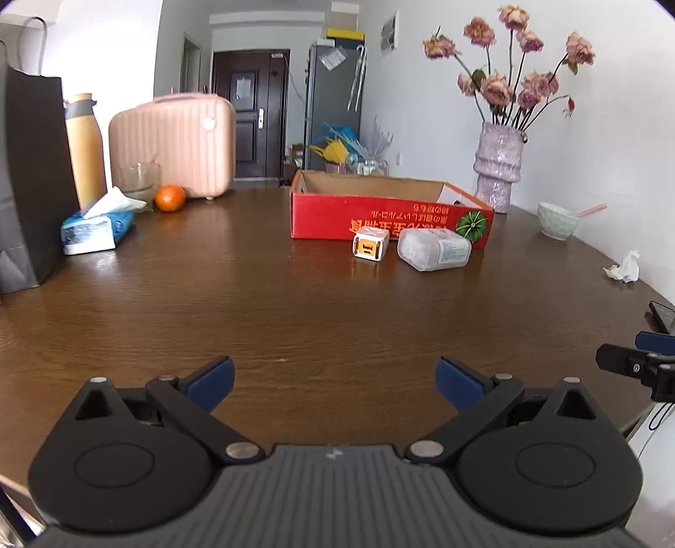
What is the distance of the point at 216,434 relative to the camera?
0.064 m

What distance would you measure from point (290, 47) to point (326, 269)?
4872mm

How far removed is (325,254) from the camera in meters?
0.421

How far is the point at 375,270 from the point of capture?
0.388 meters

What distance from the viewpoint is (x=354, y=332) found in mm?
277

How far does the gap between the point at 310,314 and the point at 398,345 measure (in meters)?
0.087

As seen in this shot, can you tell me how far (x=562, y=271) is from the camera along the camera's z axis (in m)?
0.440

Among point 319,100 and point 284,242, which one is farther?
point 319,100

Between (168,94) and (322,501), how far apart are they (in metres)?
3.496

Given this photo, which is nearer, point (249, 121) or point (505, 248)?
point (505, 248)

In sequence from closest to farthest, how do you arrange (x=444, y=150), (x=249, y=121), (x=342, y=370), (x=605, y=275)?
(x=342, y=370) → (x=605, y=275) → (x=444, y=150) → (x=249, y=121)

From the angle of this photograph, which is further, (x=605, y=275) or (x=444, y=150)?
(x=444, y=150)

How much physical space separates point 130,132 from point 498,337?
2.499 feet

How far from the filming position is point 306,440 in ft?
0.578

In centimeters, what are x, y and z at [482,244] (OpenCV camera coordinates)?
(24.6, -6.2, 48.7)

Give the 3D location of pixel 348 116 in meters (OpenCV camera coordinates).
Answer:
(0.132, -1.678, 2.907)

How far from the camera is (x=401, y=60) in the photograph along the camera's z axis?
5.793 ft

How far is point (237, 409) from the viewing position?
19.2cm

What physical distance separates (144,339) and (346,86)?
3220 mm

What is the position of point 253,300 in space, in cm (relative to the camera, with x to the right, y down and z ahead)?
(-8.3, 2.0, 31.2)

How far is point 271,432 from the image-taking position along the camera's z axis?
179 millimetres

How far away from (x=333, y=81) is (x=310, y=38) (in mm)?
1929

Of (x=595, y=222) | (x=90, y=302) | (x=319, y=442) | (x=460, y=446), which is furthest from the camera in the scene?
(x=595, y=222)
